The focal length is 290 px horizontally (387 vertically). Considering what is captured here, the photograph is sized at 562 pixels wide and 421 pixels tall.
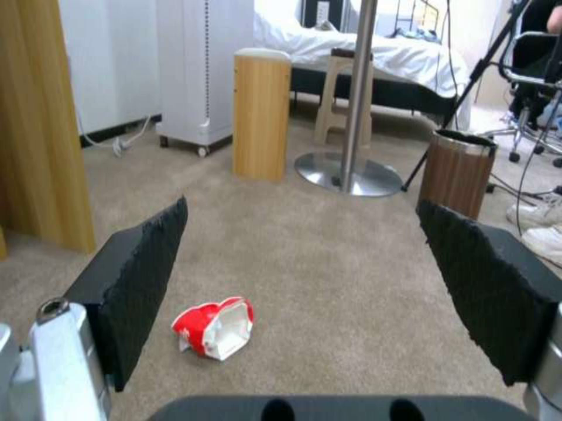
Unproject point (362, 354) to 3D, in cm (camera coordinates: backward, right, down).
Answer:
(-57.3, 16.7, 22.0)

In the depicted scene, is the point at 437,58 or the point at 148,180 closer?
the point at 148,180

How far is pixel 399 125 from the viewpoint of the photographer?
2669 millimetres

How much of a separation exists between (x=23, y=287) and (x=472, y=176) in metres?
1.306

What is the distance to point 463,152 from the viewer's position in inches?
37.97

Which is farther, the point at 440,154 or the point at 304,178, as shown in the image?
the point at 304,178

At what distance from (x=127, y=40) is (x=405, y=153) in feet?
5.774

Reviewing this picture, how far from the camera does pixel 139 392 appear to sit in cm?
46.9

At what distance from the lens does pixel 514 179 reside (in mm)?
1696

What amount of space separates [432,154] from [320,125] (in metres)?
0.928

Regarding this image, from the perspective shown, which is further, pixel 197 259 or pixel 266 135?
pixel 266 135

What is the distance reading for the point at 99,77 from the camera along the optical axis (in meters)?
1.450

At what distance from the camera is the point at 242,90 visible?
1.164m

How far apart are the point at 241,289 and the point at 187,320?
0.571 ft

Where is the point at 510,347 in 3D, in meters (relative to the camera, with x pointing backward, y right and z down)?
(-0.081, 0.067, 0.030)

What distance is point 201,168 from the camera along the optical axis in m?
1.317

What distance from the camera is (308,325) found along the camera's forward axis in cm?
62.2
